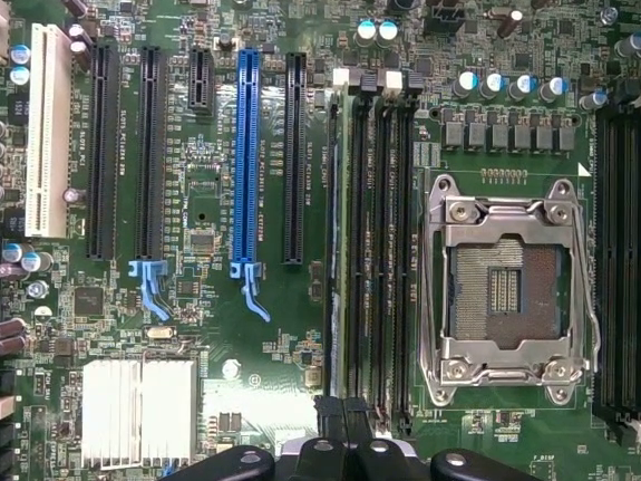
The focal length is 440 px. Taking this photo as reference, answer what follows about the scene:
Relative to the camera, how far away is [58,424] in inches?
7.28

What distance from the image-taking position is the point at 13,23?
190 mm

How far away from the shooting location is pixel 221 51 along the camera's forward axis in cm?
19.5

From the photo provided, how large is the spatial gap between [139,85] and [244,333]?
0.116 meters

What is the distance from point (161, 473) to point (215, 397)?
0.133 feet

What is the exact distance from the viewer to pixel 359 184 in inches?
7.68

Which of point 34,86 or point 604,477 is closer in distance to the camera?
point 34,86

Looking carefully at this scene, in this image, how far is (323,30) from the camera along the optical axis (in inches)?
7.81

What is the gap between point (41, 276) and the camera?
187 millimetres

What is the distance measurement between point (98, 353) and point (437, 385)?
14.9cm

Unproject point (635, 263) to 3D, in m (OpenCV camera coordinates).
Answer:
(0.146, 0.011, 0.201)

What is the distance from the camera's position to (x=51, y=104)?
17.8cm

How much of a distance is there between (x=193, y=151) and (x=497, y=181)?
13.7cm

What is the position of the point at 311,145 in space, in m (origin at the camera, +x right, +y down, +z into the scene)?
(-0.004, -0.042, 0.196)

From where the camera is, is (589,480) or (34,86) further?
(589,480)

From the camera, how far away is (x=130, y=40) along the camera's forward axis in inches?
7.60
